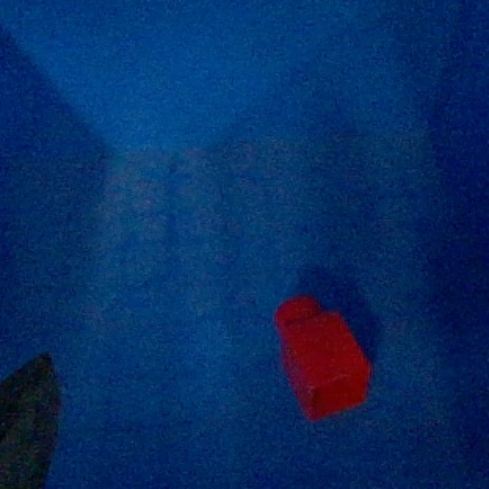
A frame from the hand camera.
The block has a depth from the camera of 30 centimetres.
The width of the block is 4 centimetres.
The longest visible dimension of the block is 6 centimetres.
